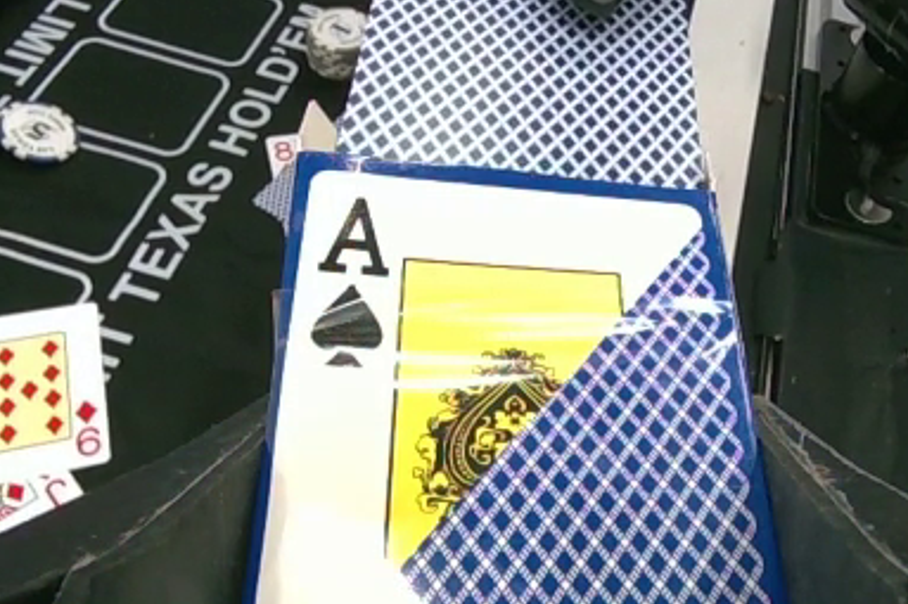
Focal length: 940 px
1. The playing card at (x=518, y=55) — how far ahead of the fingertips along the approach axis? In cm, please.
About 6 centimetres.
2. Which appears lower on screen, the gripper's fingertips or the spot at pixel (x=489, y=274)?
The gripper's fingertips.
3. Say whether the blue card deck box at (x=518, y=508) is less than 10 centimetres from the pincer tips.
Yes.
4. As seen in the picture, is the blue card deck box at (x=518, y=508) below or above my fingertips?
Below.
